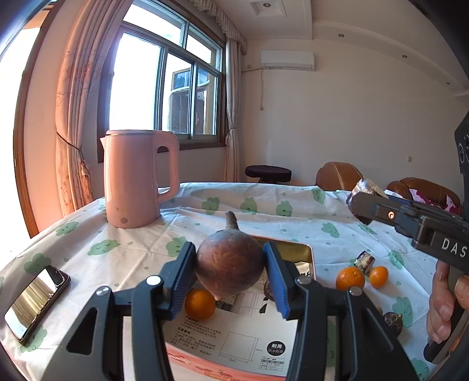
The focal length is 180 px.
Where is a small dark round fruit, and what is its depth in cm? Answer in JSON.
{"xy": [230, 257], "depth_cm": 9.7}
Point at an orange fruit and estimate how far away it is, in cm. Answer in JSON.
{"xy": [199, 304], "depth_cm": 15.8}
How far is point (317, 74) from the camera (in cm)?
188.2
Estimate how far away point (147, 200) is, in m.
0.374
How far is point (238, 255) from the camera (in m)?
0.098
